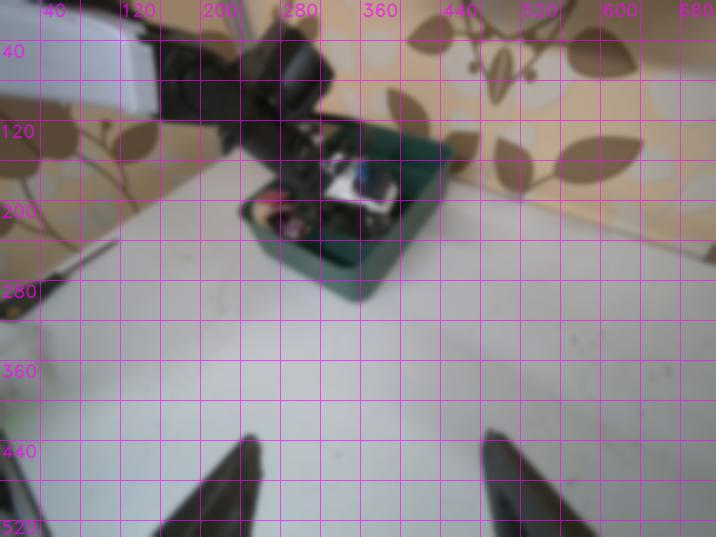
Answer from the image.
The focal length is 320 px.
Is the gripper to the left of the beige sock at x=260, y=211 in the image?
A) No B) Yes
A
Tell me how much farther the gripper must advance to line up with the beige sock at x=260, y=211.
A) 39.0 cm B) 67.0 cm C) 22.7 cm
A
